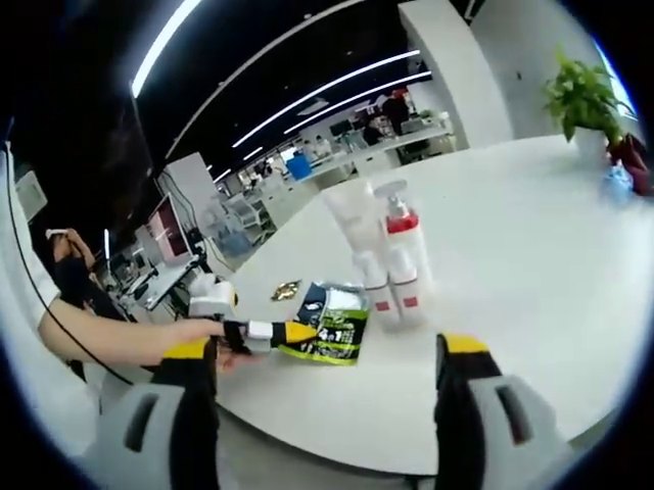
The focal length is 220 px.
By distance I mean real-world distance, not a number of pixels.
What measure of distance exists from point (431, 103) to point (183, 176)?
5.995 metres

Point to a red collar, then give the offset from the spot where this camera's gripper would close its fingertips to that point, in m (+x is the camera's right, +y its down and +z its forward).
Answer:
(403, 223), offset (0.074, -0.078, 0.095)

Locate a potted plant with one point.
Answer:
[580, 94]

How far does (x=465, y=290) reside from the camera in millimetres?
244

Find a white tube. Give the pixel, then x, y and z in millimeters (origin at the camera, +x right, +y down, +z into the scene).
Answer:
[357, 237], at (39, -8, 259)

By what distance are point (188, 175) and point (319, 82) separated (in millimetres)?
3531

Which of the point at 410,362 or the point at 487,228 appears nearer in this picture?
the point at 410,362

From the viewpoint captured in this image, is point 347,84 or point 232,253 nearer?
point 232,253

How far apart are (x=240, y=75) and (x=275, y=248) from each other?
3.254 m

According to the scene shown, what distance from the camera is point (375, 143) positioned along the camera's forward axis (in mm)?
3252

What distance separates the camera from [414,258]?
0.208 metres

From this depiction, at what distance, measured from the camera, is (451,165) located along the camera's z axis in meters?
0.728

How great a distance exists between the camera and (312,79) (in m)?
3.411

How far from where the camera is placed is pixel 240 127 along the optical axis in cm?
423.8

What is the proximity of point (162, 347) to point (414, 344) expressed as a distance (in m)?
0.310

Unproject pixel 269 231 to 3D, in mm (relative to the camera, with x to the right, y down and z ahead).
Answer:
(-984, -220, 3692)

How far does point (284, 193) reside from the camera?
2.936m

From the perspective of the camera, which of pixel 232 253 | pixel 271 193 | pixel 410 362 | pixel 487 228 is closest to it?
pixel 410 362

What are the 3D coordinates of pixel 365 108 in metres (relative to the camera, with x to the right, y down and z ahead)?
(0.936, -3.148, 4.220)

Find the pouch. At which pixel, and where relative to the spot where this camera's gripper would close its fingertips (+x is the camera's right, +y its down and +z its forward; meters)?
[333,325], offset (0.001, 0.067, 0.177)

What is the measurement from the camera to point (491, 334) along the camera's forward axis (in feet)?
0.560
